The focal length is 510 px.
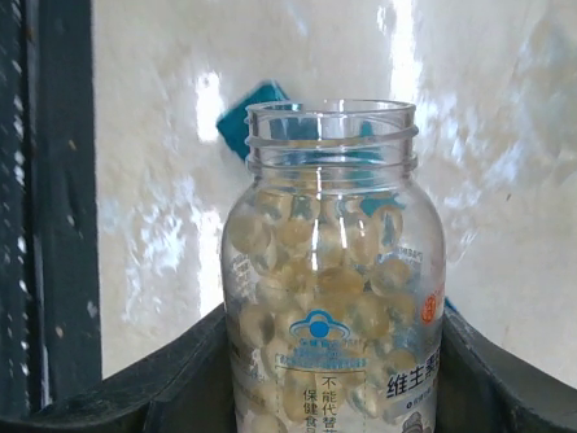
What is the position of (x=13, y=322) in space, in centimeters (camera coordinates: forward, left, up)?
(30.4, 15.6, -6.1)

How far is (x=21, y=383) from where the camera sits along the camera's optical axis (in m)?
0.301

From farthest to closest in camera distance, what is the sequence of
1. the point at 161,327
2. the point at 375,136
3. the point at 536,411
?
1. the point at 161,327
2. the point at 375,136
3. the point at 536,411

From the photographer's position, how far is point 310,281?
9.6 cm

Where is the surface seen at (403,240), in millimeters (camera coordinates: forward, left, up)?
(98, -23, -5)

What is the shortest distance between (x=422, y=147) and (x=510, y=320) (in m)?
0.113

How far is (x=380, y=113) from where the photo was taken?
9.4 centimetres

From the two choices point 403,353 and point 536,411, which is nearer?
point 536,411

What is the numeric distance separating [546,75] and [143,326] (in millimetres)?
276

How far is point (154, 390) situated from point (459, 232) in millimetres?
238

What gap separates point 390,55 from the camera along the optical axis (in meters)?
0.298

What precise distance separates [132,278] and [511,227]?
22.1 centimetres

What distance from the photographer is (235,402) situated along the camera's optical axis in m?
0.118

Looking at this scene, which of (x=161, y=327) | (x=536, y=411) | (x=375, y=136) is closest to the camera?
(x=536, y=411)

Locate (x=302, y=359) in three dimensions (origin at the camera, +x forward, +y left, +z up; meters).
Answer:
(0.098, -0.003, -0.028)

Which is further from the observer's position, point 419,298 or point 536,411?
point 419,298

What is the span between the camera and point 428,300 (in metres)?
0.103

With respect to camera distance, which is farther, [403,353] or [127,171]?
[127,171]

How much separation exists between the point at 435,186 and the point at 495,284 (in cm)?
6.7

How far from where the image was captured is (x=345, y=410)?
10.0 cm

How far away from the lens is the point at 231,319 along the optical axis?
4.37 inches

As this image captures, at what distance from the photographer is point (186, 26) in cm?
31.0

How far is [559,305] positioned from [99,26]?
1.028 feet
